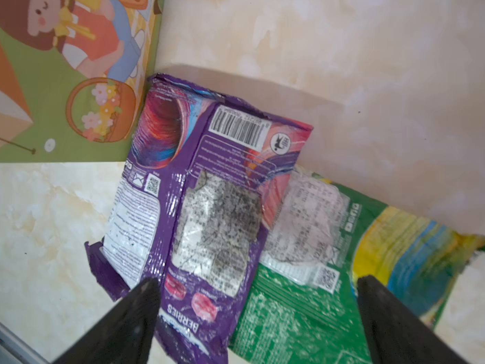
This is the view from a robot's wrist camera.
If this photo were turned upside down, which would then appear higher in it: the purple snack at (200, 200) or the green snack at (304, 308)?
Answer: The green snack.
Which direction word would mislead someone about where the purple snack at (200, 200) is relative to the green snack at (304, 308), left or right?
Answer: Right.
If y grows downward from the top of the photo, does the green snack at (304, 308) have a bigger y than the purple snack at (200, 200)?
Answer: Yes.
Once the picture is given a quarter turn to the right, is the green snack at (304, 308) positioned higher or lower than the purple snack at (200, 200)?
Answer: Lower.
